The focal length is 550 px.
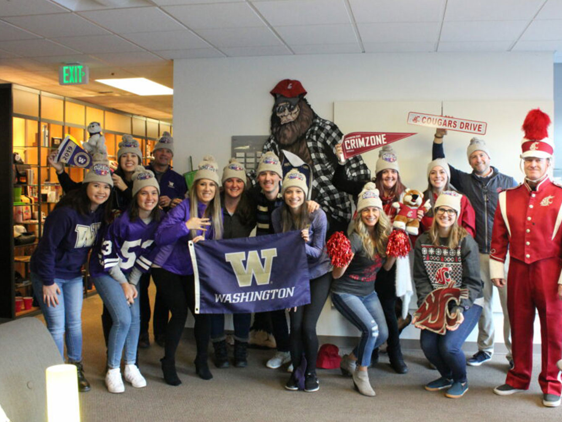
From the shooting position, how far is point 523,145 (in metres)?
3.72

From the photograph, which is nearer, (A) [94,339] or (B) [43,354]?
(B) [43,354]

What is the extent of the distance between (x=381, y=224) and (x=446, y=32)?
168cm

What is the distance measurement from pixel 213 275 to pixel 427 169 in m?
2.09

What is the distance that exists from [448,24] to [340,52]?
114cm

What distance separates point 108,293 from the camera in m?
3.68

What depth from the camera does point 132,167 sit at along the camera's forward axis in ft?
15.6

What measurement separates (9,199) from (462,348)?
468 centimetres

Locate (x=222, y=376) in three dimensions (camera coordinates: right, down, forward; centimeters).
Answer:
(-43, 121, 408)

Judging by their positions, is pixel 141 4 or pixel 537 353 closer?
pixel 141 4

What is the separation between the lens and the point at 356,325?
3.74 m

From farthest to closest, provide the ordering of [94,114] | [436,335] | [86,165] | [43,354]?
1. [94,114]
2. [86,165]
3. [436,335]
4. [43,354]

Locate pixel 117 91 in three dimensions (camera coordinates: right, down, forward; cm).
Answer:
(-217, -158, 742)

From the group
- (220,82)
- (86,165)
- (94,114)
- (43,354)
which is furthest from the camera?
(94,114)

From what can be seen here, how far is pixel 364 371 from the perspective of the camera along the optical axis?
3737 mm

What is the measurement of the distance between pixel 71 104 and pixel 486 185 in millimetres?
6069

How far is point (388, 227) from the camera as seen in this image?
3754 millimetres

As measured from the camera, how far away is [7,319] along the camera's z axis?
5803 millimetres

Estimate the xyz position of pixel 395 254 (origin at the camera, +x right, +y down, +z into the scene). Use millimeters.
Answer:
(764, 289, 3679)

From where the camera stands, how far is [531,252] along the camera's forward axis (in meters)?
3.53

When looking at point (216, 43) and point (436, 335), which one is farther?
point (216, 43)

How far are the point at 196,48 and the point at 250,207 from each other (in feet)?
5.76

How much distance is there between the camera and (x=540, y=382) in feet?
11.8
